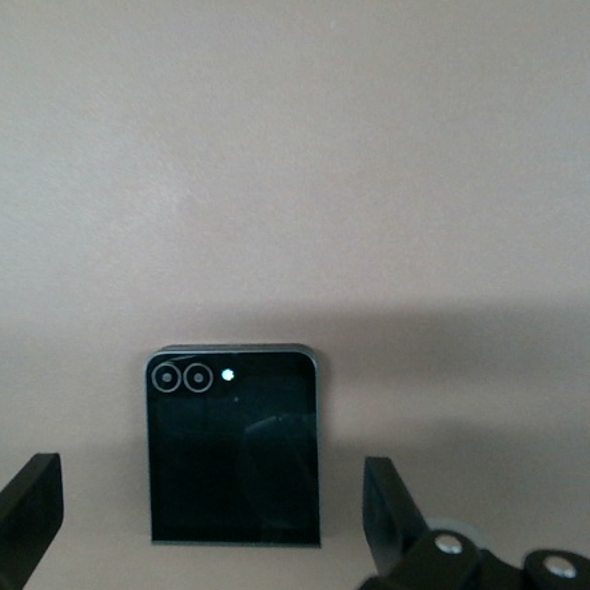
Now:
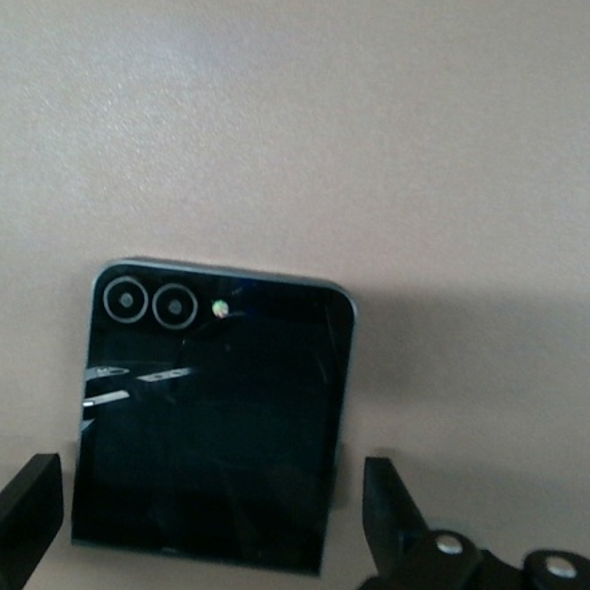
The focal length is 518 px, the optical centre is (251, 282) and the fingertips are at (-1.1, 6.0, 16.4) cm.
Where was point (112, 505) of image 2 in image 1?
[176, 511]
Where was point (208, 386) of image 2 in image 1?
[227, 426]
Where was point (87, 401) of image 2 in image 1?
[151, 445]
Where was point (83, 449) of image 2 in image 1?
[152, 479]
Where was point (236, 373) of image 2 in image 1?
[247, 413]
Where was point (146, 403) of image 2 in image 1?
[188, 444]
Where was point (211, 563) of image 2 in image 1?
[247, 544]
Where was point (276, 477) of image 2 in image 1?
[279, 484]
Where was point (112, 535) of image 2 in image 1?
[178, 531]
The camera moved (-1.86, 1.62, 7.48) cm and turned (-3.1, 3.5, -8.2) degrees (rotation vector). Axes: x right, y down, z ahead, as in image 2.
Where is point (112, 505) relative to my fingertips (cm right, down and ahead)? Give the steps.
Match in image 1: (176, 511)
Lens distortion: small
Corrected for the turn = (176, 511) rotated by (3.1, -3.5, 8.2) degrees = (116, 466)
Disparity in y = 466 − 505 = -39 px
Pixels from centre = 466 − 282 = 184 px
Depth = (focal length × move down − pixels from centre × move ahead) / disparity = (518 × 1.62 − 184 × 7.48) / (-39) = (839.16 − 1376.32) / (-39) = -537.16 / (-39) = 13.8 cm
Right of the camera = (x − centre x) × depth / focal length = (112 − 251) × 13.8 / 518 = -3.7 cm
Down from the camera = (y − centre y) × depth / focal length = (505 − 282) × 13.8 / 518 = 5.9 cm
From the fingertips = (right, down, depth) − fingertips = (-3.7, 5.9, 13.8) − (-1.1, 6.0, 16.4) = (-2.6, -0.1, -2.6) cm
Would closing now pinch that exact spot? maybe
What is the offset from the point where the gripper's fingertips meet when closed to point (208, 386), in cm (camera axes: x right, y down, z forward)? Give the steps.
Match in image 1: (227, 426)
Lens distortion: small
Corrected for the turn = (227, 426) rotated by (3.1, -3.5, 8.2) degrees = (178, 390)
Disparity in x = 178 − 208 = -30 px
Pixels from centre = 178 − 251 = -73 px
Depth = (focal length × move right − pixels from centre × move ahead) / disparity = (518 × (-1.86) − (-73) × 7.48) / (-30) = (-963.48 − (-546.04)) / (-30) = -417.44 / (-30) = 13.9 cm
Right of the camera = (x − centre x) × depth / focal length = (208 − 251) × 13.9 / 518 = -1.2 cm
Down from the camera = (y − centre y) × depth / focal length = (386 − 282) × 13.9 / 518 = 2.8 cm
From the fingertips = (right, down, depth) − fingertips = (-1.2, 2.8, 13.9) − (-1.1, 6.0, 16.4) = (-0.1, -3.2, -2.5) cm
Would closing now pinch that exact spot? no
